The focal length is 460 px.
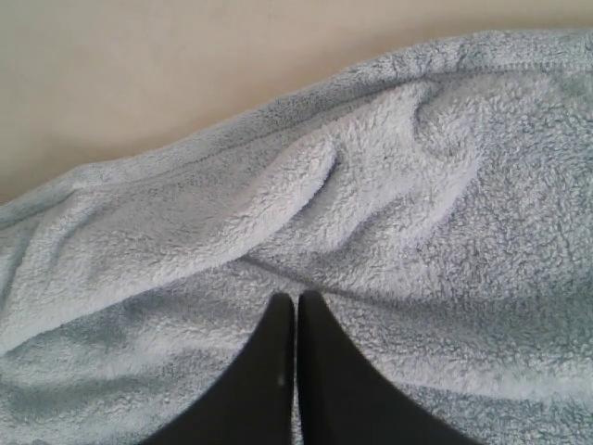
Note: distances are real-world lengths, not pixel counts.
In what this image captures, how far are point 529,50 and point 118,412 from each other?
0.289 m

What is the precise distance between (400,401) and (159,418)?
0.229 metres

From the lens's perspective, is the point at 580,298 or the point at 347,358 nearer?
the point at 347,358

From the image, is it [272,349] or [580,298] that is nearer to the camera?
[272,349]

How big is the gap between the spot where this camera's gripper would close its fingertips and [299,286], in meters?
0.116

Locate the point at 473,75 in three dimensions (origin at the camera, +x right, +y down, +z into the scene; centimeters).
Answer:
(8.5, -6.1, 21.9)

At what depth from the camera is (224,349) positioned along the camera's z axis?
9.77 inches

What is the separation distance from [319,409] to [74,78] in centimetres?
30.1

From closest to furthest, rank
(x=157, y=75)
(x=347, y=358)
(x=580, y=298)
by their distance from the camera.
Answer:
(x=347, y=358) < (x=580, y=298) < (x=157, y=75)

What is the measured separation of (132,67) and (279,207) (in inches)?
5.38

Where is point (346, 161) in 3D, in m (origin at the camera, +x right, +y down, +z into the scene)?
(0.027, -0.021, 0.234)

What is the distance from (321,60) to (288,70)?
19mm

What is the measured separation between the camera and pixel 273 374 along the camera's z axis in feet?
0.258

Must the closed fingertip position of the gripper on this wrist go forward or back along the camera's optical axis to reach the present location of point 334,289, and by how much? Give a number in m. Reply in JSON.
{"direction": "forward", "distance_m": 0.110}

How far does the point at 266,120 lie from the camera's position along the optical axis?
9.97 inches

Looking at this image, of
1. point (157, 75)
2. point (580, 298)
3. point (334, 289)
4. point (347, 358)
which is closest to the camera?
point (347, 358)

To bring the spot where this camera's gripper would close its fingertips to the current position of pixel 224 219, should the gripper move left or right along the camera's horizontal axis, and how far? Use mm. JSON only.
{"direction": "left", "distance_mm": 38}

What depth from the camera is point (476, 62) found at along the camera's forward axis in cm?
21.9

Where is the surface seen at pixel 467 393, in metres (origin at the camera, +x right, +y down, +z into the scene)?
(0.077, 0.085, 0.205)

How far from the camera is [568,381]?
19.3 cm

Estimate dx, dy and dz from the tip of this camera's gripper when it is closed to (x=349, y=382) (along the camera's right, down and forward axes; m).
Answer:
(0.010, -0.002, -0.045)

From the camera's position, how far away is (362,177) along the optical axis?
230 millimetres

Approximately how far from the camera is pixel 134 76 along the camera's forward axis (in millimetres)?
288

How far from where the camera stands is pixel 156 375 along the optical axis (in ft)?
0.858

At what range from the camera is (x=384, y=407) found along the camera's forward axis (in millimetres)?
68

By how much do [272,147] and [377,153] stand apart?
0.058 metres
